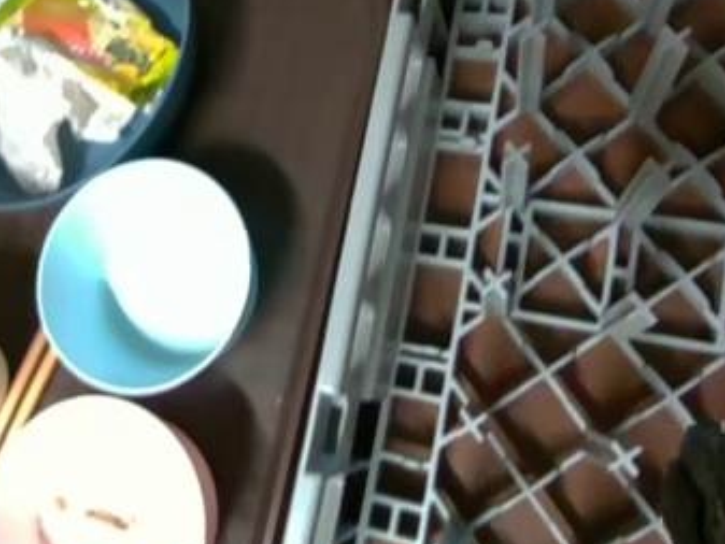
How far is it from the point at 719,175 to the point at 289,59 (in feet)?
0.772

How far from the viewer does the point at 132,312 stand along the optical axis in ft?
1.293

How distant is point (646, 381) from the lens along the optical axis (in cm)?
33.3

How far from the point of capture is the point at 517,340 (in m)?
0.343

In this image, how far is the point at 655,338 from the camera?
33.2 centimetres

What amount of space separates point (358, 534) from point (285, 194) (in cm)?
18.1

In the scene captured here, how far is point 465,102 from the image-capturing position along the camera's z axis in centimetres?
36.9

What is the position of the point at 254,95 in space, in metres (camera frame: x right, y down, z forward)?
(-0.064, -0.104, 0.404)

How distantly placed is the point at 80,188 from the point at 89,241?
0.105 ft

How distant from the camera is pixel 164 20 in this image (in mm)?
419

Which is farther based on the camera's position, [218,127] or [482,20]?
[218,127]

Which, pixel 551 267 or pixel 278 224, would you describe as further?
pixel 278 224

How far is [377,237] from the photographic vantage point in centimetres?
30.4

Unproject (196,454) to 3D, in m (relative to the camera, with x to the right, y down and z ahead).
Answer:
(-0.085, 0.093, 0.356)

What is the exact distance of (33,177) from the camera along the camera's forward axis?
405mm

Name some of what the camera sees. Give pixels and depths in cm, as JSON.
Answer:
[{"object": "rack", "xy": [663, 175], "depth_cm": 27.2}]

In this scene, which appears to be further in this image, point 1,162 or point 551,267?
point 1,162

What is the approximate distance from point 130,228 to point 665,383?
28.4 centimetres
